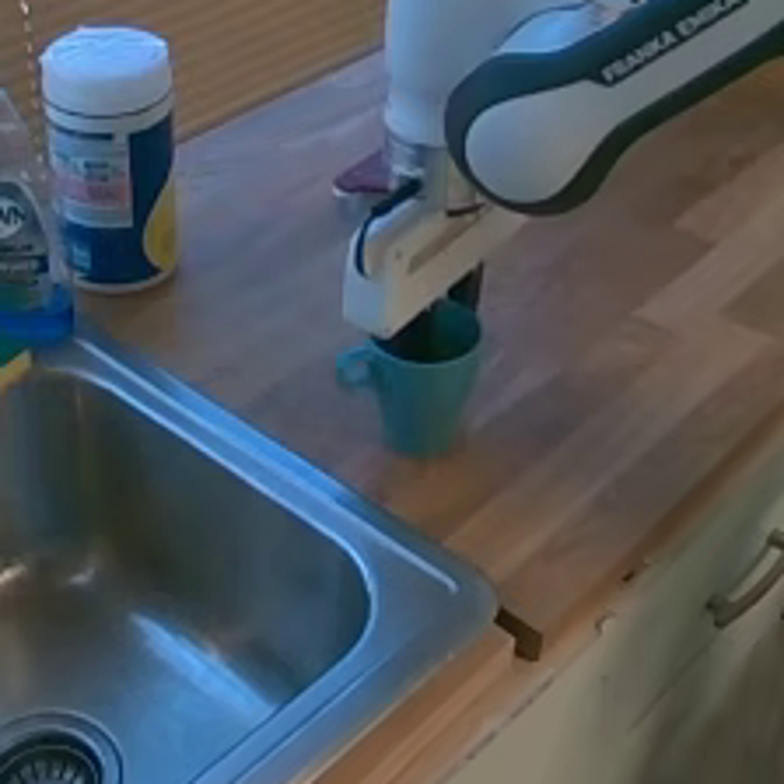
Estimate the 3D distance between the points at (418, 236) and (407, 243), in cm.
1.2
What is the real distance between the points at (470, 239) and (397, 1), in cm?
19.6
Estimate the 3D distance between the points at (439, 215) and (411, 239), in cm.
3.4
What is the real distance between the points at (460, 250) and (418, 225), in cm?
7.0
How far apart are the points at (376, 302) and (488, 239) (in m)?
0.131
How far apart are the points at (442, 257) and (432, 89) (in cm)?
13.4
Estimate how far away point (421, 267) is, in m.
0.961
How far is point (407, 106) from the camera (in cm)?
93.0
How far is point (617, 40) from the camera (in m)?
0.759
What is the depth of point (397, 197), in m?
0.936
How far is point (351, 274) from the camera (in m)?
0.946
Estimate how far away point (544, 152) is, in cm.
79.1
